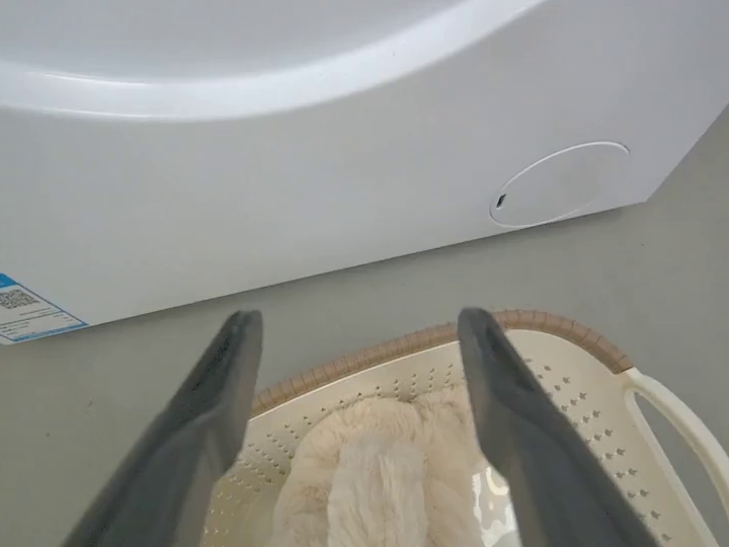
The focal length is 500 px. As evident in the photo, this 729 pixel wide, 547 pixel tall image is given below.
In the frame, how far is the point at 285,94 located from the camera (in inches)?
10.74

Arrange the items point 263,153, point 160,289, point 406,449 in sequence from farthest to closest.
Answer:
point 160,289 > point 263,153 > point 406,449

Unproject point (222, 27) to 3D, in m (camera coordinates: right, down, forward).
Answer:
(-0.070, -0.121, 0.249)

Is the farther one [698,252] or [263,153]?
[698,252]

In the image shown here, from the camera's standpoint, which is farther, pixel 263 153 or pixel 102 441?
pixel 102 441

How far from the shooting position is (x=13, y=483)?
0.421 meters

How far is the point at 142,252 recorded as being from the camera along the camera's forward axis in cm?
36.6

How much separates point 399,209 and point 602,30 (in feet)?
0.579

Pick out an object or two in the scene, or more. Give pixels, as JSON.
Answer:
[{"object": "loop handle", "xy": [699, 470]}]

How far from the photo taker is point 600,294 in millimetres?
467

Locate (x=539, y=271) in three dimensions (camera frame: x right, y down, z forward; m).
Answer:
(0.167, -0.001, 0.481)

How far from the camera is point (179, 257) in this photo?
38.2 centimetres

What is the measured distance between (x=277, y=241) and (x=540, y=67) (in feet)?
0.717

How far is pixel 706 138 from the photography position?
1.779ft

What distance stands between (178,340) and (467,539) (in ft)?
1.061

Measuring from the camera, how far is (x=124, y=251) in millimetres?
359

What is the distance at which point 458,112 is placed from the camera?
1.002 feet

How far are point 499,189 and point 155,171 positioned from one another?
9.84 inches
